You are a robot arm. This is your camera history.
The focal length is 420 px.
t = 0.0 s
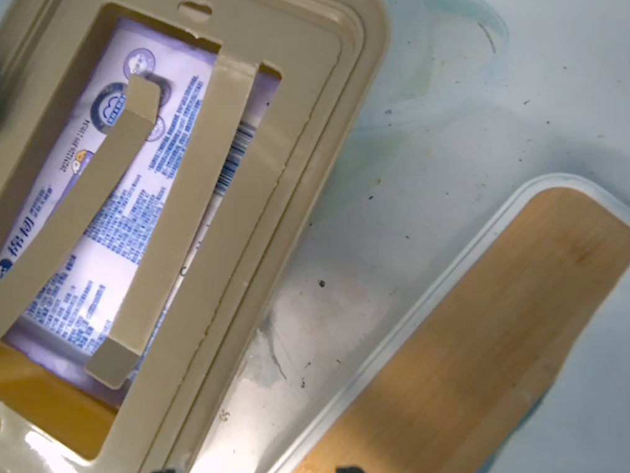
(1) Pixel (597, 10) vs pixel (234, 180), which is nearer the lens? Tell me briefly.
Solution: Pixel (234, 180) is nearer the lens.
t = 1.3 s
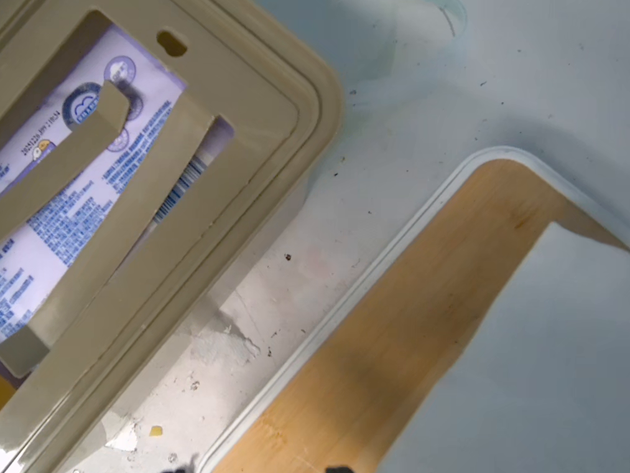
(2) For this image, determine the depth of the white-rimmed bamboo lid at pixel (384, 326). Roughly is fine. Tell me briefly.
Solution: That's 16 cm.
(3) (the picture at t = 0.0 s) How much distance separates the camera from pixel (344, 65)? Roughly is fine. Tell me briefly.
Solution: Somewhere near 18 cm.
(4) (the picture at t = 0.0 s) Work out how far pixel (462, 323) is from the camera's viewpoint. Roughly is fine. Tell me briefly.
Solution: Approximately 16 cm.
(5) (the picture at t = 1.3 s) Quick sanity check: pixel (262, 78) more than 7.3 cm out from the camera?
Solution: Yes.
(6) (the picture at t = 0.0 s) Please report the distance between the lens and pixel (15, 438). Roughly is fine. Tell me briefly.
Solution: Its depth is about 15 cm.
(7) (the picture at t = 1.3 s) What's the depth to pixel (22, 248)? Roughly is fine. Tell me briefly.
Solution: Approximately 15 cm.
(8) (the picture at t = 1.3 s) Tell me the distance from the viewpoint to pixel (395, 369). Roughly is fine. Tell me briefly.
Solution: The depth is 16 cm.
